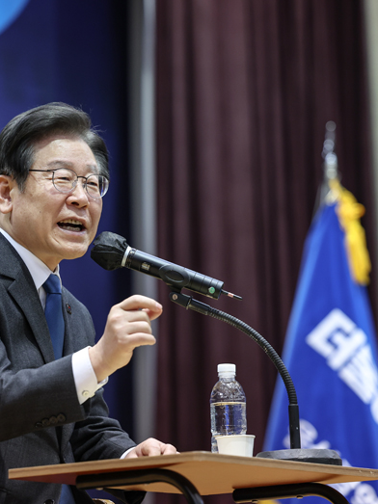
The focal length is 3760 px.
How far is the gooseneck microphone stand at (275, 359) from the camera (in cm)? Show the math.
Opposite edges: (171, 288), (339, 464)
True span parallel to the image plane ≈ 40.6 cm
Span in pixels = √((339 - 171)² + (464 - 288)²) = 243 px
Depth = focal length · true span / span in pixels = 3760 · 40.6 / 243 = 628.2 cm
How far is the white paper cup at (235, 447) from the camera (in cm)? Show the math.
Opposite edges: (215, 438), (253, 441)
True span parallel to the image plane ≈ 6.4 cm
Span in pixels = √((253 - 215)² + (441 - 438)²) = 38 px
Depth = focal length · true span / span in pixels = 3760 · 6.4 / 38 = 633.3 cm
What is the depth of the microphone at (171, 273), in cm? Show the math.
Opposite edges: (97, 236), (240, 299)
True span parallel to the image plane ≈ 26.1 cm
Span in pixels = √((240 - 97)² + (299 - 236)²) = 156 px
Depth = focal length · true span / span in pixels = 3760 · 26.1 / 156 = 629.1 cm
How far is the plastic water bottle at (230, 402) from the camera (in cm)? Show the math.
Opposite edges: (232, 363), (212, 451)
True span parallel to the image plane ≈ 16.5 cm
Span in pixels = √((232 - 212)² + (451 - 363)²) = 90 px
Depth = focal length · true span / span in pixels = 3760 · 16.5 / 90 = 689.3 cm
